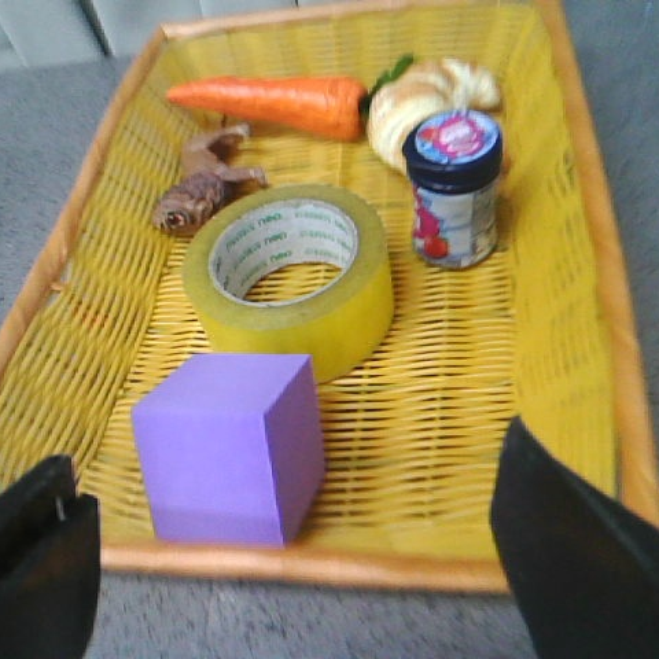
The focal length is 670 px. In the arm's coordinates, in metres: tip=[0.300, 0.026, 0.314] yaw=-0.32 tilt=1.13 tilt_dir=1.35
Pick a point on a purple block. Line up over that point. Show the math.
Purple block: at (232, 445)
Going straight down, the gripper lands: below the picture
Gap right in the picture ≈ -0.044 m
Gap up in the picture ≈ 0.082 m
Picture right, in the arm's axes = (cos(yaw), sin(yaw)) = (cos(-0.32), sin(-0.32)) = (0.949, -0.315)
Picture up, in the arm's axes = (-sin(yaw), cos(yaw)) = (0.315, 0.949)
Move = gap right × picture right + gap up × picture up = -0.044 × (0.949, -0.315) + 0.082 × (0.315, 0.949) = (-0.016, 0.092) m
Goal = tip + move = (0.300, 0.026) + (-0.016, 0.092) = (0.284, 0.118) m
Length of the move = √((-0.016)² + 0.092²) = 0.093 m
Lined up already (within 0.02 m)? 0.093 ≥ 0.02, so no
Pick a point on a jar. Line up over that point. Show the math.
Jar: at (455, 187)
Going straight down, the gripper lands: below the picture
Gap right in the picture ≈ 0.064 m
Gap up in the picture ≈ 0.220 m
Picture right, in the arm's axes = (cos(yaw), sin(yaw)) = (cos(-0.32), sin(-0.32)) = (0.949, -0.315)
Picture up, in the arm's axes = (-sin(yaw), cos(yaw)) = (0.315, 0.949)
Move = gap right × picture right + gap up × picture up = 0.064 × (0.949, -0.315) + 0.220 × (0.315, 0.949) = (0.130, 0.189) m
Goal = tip + move = (0.300, 0.026) + (0.130, 0.189) = (0.430, 0.215) m
Length of the move = √(0.130² + 0.189²) = 0.229 m
Lined up already (within 0.02 m)? 0.229 ≥ 0.02, so no
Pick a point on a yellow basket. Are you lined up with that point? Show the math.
Yellow basket: at (610, 316)
Going straight down, the gripper lands: below the picture
Gap right in the picture ≈ 0.110 m
Gap up in the picture ≈ 0.135 m
Picture right, in the arm's axes = (cos(yaw), sin(yaw)) = (cos(-0.32), sin(-0.32)) = (0.949, -0.315)
Picture up, in the arm's axes = (-sin(yaw), cos(yaw)) = (0.315, 0.949)
Move = gap right × picture right + gap up × picture up = 0.110 × (0.949, -0.315) + 0.135 × (0.315, 0.949) = (0.147, 0.093) m
Goal = tip + move = (0.300, 0.026) + (0.147, 0.093) = (0.447, 0.119) m
Length of the move = √(0.147² + 0.093²) = 0.174 m
Lined up (within 0.02 m)? 0.174 ≥ 0.02, so no
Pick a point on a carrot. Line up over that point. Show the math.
Carrot: at (269, 100)
Going straight down, the gripper lands: below the picture
Gap right in the picture ≈ -0.034 m
Gap up in the picture ≈ 0.366 m
Picture right, in the arm's axes = (cos(yaw), sin(yaw)) = (cos(-0.32), sin(-0.32)) = (0.949, -0.315)
Picture up, in the arm's axes = (-sin(yaw), cos(yaw)) = (0.315, 0.949)
Move = gap right × picture right + gap up × picture up = -0.034 × (0.949, -0.315) + 0.366 × (0.315, 0.949) = (0.083, 0.358) m
Goal = tip + move = (0.300, 0.026) + (0.083, 0.358) = (0.383, 0.384) m
Length of the move = √(0.083² + 0.358²) = 0.367 m
Lined up already (within 0.02 m)? 0.367 ≥ 0.02, so no
